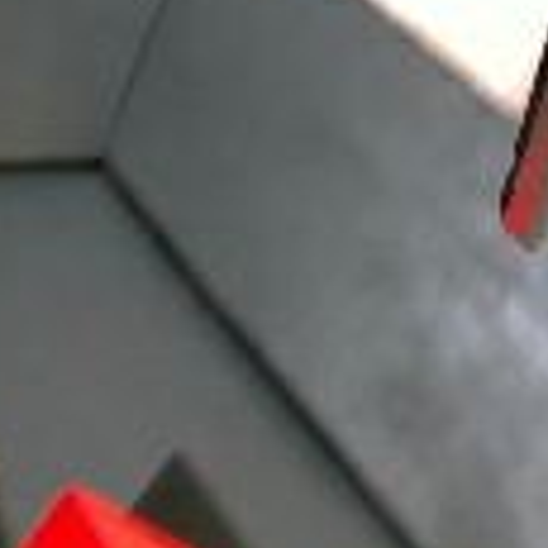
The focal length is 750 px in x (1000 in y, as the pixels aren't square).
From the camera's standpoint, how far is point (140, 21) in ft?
1.744

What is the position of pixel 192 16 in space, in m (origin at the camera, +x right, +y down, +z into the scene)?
(-0.059, -0.142, 0.540)

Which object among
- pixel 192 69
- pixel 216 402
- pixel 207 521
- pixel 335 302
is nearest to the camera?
pixel 207 521

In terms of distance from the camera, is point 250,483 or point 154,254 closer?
point 250,483

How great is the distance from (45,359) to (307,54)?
0.245m

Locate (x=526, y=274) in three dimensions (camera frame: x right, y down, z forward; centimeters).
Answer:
(14.8, 0.0, 43.3)

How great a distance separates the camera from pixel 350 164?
1.561 ft

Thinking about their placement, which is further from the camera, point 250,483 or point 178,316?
point 178,316

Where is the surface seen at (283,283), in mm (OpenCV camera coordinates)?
(6, 3, 450)

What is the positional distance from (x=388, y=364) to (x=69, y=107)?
0.237 m

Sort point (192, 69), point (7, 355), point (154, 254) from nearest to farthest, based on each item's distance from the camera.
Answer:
point (7, 355), point (154, 254), point (192, 69)

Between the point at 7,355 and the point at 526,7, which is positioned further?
the point at 526,7

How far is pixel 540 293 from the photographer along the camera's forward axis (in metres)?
0.428

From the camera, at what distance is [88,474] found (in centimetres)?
33.2

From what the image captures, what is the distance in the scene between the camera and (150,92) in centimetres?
51.9

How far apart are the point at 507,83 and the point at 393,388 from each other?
0.240 meters

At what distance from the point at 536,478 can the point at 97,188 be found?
11.72 inches

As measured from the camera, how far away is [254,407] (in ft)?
1.374

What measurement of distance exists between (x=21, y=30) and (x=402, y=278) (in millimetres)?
258

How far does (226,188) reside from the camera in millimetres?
481

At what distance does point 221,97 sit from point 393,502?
23.4 centimetres

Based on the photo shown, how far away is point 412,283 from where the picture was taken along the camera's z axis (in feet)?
1.442

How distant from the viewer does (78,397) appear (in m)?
0.360
